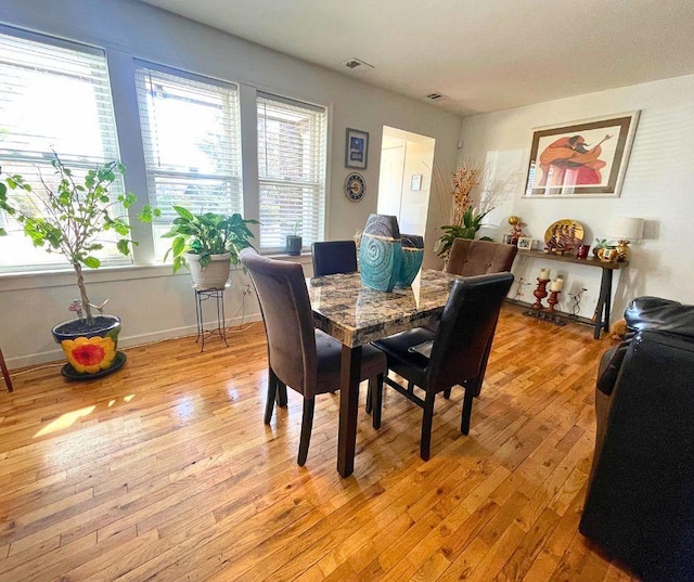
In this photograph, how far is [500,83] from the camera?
10.6ft

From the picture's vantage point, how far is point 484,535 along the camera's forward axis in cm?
123

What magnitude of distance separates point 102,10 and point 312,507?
3.24 m

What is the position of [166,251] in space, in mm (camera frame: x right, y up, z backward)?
(-1491, 322, -2596)

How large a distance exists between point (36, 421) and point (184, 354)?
92cm

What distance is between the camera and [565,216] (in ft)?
12.1

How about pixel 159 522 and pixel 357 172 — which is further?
pixel 357 172

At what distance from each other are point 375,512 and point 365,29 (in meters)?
3.10

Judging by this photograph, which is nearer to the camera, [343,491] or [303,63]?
[343,491]

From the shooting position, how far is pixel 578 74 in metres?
2.93

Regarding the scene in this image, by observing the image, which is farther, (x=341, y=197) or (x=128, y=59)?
(x=341, y=197)

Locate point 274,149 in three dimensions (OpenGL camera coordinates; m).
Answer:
(-0.70, 1.38, -3.05)

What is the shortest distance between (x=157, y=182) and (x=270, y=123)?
3.81 feet

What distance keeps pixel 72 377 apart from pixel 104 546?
1.41 metres

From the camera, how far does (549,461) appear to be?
5.31 ft

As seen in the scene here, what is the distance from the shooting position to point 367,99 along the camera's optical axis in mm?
3477

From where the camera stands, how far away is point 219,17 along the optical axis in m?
2.33

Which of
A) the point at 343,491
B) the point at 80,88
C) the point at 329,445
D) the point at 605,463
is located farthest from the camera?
the point at 80,88

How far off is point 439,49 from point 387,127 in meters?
1.18

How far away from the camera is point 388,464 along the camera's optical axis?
5.10ft

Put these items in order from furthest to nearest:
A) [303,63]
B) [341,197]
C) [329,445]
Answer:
[341,197] > [303,63] > [329,445]

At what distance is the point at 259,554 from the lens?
1.13 metres

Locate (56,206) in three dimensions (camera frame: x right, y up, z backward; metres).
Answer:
(-1.83, 0.53, -1.99)
